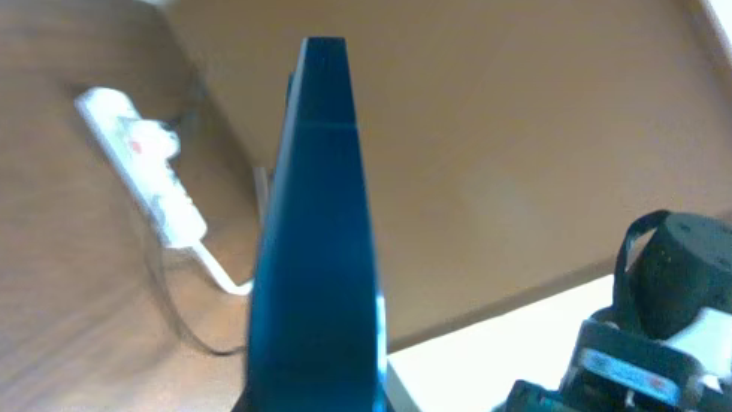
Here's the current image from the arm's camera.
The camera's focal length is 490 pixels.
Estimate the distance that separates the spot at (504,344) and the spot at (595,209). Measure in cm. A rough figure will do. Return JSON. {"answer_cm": 29}
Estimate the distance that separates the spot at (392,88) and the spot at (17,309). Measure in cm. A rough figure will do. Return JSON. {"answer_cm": 68}
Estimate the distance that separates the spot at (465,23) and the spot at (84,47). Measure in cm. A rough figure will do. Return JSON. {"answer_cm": 60}
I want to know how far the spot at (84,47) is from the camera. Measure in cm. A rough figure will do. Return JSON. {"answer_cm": 59}
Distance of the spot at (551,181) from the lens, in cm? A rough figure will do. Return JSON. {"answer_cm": 87}
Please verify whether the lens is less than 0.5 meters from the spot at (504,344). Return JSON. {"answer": false}
